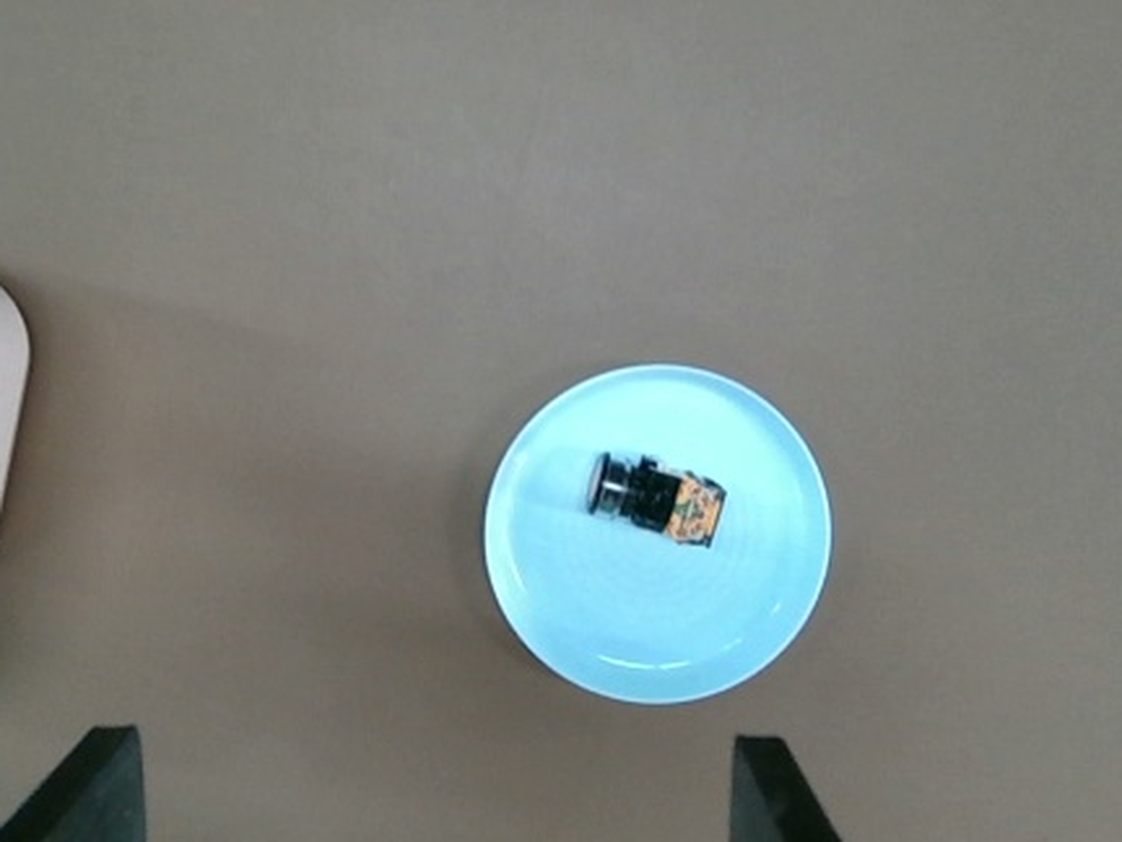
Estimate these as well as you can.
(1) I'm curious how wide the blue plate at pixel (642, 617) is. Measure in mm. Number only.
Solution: 186
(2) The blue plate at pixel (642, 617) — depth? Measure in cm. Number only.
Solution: 56.0
